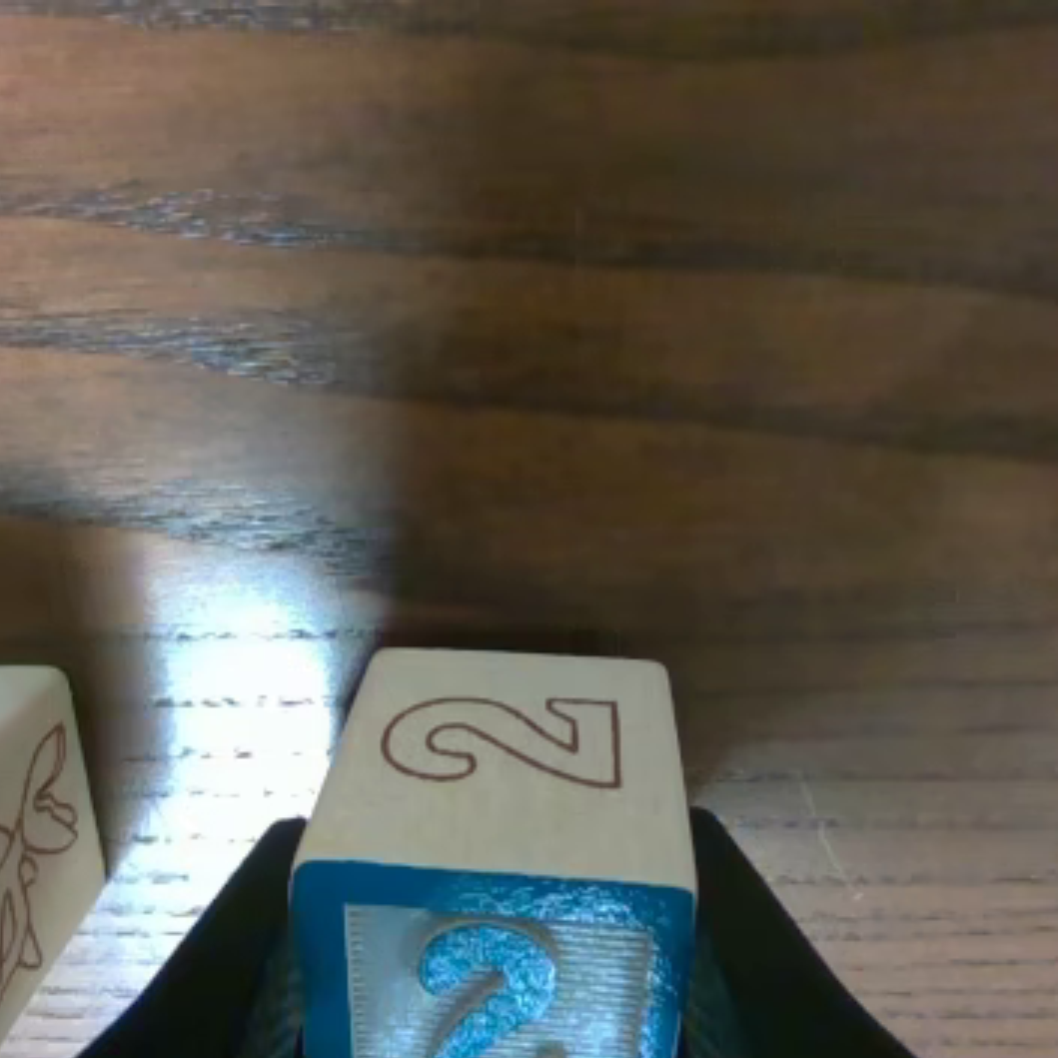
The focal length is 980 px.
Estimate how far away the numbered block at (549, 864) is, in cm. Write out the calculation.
Physical size ≈ 2.9 cm
Edge pixels: (295, 864), (693, 864)
Apparent size = 693 - 295 = 398 px
Distance = focal length · physical size / apparent size = 980 · 2.9 / 398 = 7.1 cm
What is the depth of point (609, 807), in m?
0.075
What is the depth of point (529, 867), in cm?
6.9
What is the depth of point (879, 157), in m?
0.084
